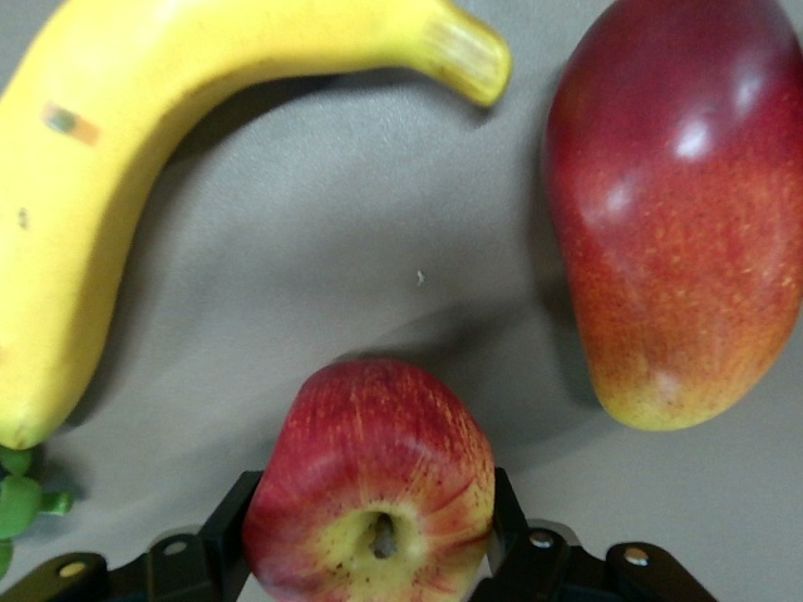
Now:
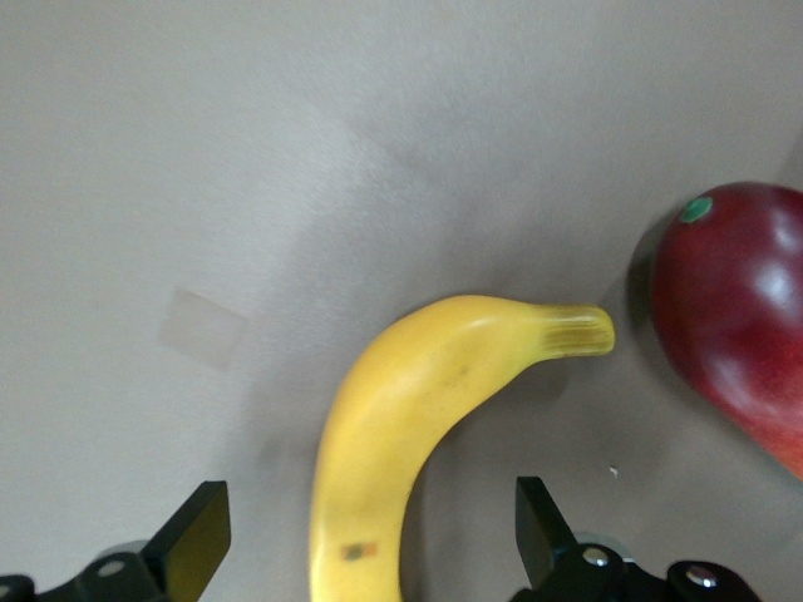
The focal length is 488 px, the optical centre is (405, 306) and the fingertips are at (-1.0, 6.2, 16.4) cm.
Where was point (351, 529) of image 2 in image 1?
[73, 89]
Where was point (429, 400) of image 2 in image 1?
out of view
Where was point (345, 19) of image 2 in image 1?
out of view
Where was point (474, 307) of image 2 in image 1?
out of view
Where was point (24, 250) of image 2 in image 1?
out of view
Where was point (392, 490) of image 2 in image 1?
[153, 75]
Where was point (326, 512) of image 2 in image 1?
[48, 44]
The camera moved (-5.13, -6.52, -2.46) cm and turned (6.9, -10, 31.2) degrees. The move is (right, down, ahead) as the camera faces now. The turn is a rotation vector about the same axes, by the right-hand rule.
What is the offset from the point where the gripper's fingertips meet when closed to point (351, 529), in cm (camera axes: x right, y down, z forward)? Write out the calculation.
Match in image 1: (73, 89)
Lens distortion: small
With the camera's turn undone = (73, 89) rotated by (-6.9, 10, -31.2) degrees = (148, 326)
Disparity in x = 148 - 351 = -203 px
Pixels from centre = 148 - 405 = -257 px
Depth = (focal length × move right - pixels from centre × move ahead) / disparity = (488 × (-5.13) - (-257) × (-2.46)) / (-203) = (-2503.44 - 632.22) / (-203) = -3135.66 / (-203) = 15.4 cm
Right of the camera = (x - centre x) × depth / focal length = (351 - 405) × 15.4 / 488 = -1.7 cm
Down from the camera = (y - centre y) × depth / focal length = (529 - 306) × 15.4 / 488 = 7.0 cm
Offset = (right, down, depth) - fingertips = (-1.7, 7.0, 15.4) - (-1.0, 6.2, 16.4) = (-0.7, 0.8, -1.0) cm
Would the fingertips close on that exact spot? yes
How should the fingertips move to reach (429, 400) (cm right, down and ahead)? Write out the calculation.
Match in image 1: out of view, so can't triangulate
Depth ≈ 15.0 cm
Right of the camera = (x - centre x) × depth / focal length = (429 - 405) × 15.0 / 488 = 0.7 cm
Down from the camera = (y - centre y) × depth / focal length = (400 - 306) × 15.0 / 488 = 2.9 cm
Offset = (right, down, depth) - fingertips = (0.7, 2.9, 15.0) - (-1.0, 6.2, 16.4) = (1.7, -3.3, -1.4) cm
Would the fingertips close on that exact spot? no
